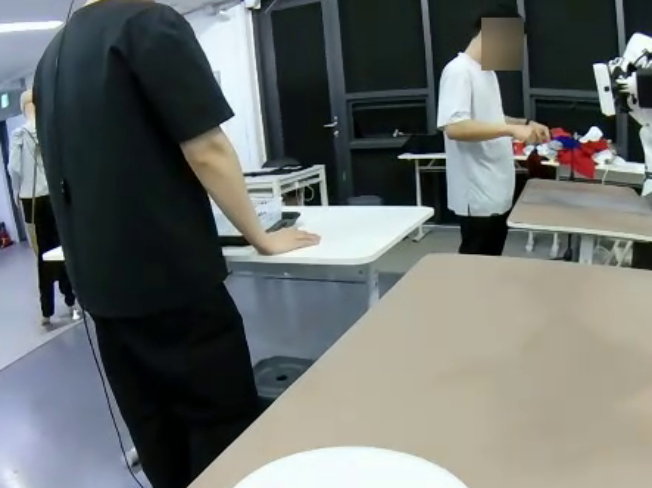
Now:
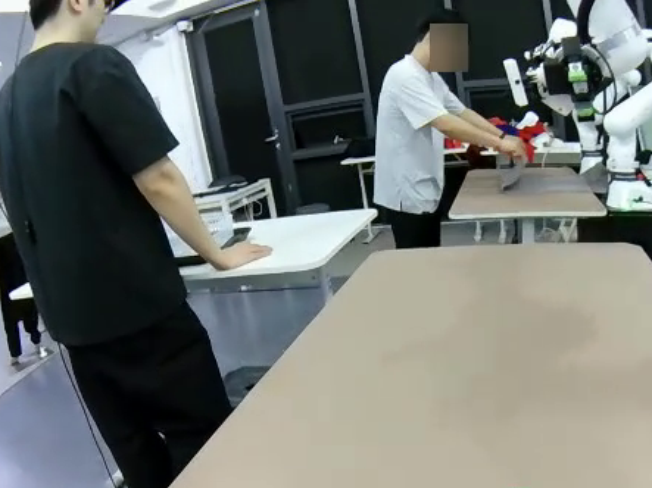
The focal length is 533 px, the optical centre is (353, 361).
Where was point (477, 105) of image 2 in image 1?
[541, 113]
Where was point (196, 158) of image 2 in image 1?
[252, 136]
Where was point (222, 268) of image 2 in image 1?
[266, 252]
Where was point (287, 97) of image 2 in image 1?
[350, 85]
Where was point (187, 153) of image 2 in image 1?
[243, 131]
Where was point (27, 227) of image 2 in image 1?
[62, 187]
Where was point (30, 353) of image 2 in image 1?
[62, 314]
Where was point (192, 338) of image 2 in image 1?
[225, 324]
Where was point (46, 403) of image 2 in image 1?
[73, 367]
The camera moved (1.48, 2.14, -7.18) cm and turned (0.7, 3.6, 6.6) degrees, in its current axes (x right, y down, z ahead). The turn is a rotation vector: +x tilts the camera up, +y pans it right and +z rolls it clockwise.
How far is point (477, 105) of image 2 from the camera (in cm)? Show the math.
In image 1: (541, 113)
Lens distortion: too large to triangulate
Estimated depth ~ 429.6 cm
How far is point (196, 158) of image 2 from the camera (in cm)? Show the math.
In image 1: (252, 136)
Lens distortion: too large to triangulate
Estimated depth ~ 537.9 cm
